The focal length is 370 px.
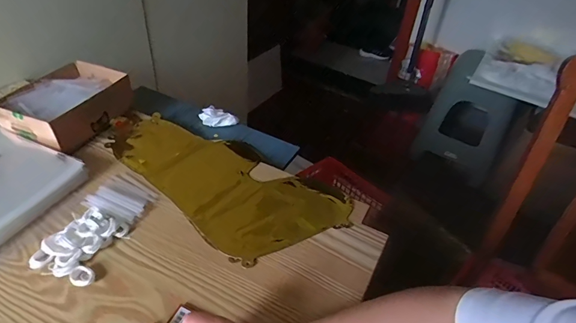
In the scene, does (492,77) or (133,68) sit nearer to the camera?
(133,68)

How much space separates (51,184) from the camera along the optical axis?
1.818 feet

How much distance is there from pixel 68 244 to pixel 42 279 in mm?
47

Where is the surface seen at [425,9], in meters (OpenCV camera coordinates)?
(0.816, -0.902, 2.226)

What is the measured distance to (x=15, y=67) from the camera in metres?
0.846

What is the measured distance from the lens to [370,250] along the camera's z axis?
53.0cm

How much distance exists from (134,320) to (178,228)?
0.136 metres

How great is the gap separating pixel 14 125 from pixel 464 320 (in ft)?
2.259

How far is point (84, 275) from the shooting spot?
45.3cm

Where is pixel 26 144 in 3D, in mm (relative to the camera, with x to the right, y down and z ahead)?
(-419, -27, 600)

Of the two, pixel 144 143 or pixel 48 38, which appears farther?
pixel 48 38

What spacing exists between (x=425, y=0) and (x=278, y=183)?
6.179 feet

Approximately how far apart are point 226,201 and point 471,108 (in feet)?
5.816

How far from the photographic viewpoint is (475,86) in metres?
1.838

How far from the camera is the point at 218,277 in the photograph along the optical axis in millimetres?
476

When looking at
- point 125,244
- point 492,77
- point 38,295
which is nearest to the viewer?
point 38,295

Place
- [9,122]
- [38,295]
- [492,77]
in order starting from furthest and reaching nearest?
[492,77] → [9,122] → [38,295]

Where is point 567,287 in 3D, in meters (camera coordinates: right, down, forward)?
(0.624, 0.282, 0.838)

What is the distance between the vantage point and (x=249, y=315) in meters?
0.441

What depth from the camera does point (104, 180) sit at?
58.4 cm

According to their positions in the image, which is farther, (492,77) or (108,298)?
(492,77)

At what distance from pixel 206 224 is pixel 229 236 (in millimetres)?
40

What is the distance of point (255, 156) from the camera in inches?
27.43
